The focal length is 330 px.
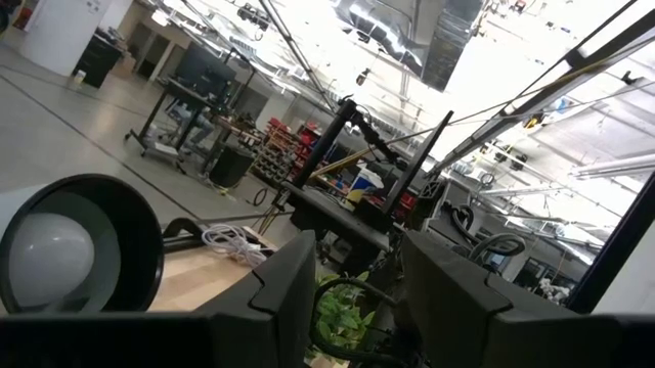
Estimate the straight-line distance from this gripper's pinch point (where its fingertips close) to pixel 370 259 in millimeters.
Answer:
1092

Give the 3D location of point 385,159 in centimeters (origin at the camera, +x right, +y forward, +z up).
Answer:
(24.5, 148.7, 12.2)

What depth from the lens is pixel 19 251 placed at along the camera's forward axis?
18.3cm

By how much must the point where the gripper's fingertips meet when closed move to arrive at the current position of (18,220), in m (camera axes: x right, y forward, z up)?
(-0.177, 0.067, 0.001)

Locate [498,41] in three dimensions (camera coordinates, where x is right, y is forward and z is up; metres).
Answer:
(1.537, 3.000, 1.333)

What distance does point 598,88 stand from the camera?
2.91 metres

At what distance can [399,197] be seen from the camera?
4.254 ft

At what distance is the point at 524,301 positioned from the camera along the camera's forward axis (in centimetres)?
6.2

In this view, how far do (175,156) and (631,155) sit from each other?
487.6cm

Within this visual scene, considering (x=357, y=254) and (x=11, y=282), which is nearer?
(x=11, y=282)

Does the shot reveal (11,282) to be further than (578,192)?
No

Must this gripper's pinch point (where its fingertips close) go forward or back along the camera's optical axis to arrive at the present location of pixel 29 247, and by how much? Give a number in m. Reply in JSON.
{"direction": "forward", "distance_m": 0.077}

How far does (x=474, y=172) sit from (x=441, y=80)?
1.52 m

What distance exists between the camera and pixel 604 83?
2.83 meters

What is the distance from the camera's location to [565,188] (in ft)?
13.88

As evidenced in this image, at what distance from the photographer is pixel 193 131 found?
3851mm

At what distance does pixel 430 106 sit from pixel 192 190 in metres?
3.33

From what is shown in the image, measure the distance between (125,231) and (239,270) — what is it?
17.18 inches

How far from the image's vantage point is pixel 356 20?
3.70 metres

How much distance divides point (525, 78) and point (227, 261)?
3490 mm

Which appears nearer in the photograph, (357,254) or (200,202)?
(357,254)

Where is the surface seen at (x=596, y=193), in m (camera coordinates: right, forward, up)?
(3.322, 4.100, -0.082)

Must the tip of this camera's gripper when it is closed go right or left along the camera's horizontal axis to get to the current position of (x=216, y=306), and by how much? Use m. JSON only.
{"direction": "left", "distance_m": 0.030}

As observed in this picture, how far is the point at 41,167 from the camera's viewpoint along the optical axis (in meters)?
2.19

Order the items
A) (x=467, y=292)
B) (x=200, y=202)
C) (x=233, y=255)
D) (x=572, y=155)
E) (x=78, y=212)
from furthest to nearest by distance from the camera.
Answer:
(x=572, y=155)
(x=200, y=202)
(x=233, y=255)
(x=78, y=212)
(x=467, y=292)

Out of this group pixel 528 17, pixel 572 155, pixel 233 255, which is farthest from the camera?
pixel 572 155

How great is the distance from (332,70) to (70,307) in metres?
4.82
